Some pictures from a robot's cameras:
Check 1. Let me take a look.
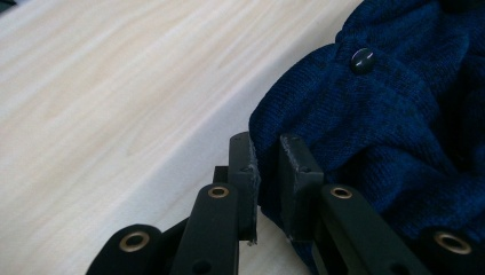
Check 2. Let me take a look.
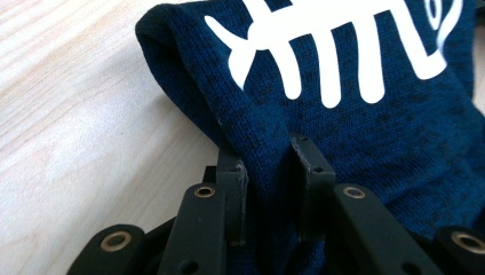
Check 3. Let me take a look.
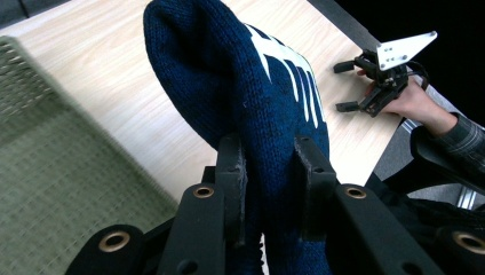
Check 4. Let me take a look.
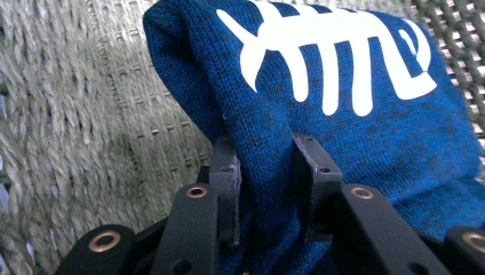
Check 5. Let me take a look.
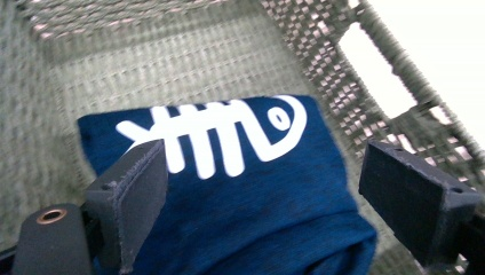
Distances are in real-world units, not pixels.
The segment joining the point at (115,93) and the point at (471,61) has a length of 452 millimetres.
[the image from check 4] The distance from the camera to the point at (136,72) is 178 millimetres.
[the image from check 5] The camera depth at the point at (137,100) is 256 millimetres.
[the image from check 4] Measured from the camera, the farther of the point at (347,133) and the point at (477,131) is the point at (477,131).
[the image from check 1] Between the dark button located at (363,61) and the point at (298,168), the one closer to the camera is the point at (298,168).
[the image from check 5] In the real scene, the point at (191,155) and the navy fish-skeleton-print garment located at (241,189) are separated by 38 millimetres, point to point.
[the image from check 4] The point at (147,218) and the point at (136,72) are 102 millimetres apart.
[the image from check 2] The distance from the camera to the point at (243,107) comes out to 86 millimetres.
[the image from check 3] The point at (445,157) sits 518 millimetres from the camera.
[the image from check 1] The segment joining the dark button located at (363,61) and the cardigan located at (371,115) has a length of 26 millimetres.
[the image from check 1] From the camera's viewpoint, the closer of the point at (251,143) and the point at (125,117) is the point at (251,143).
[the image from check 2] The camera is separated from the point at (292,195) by 90 millimetres.
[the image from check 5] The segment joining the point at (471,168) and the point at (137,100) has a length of 278 millimetres.
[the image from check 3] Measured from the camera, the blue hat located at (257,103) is 91 millimetres away.
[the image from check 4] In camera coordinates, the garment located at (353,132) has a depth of 101 millimetres.
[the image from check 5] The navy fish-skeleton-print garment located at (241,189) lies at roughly 159 millimetres from the camera.
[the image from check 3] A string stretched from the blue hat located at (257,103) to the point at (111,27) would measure 449 millimetres.
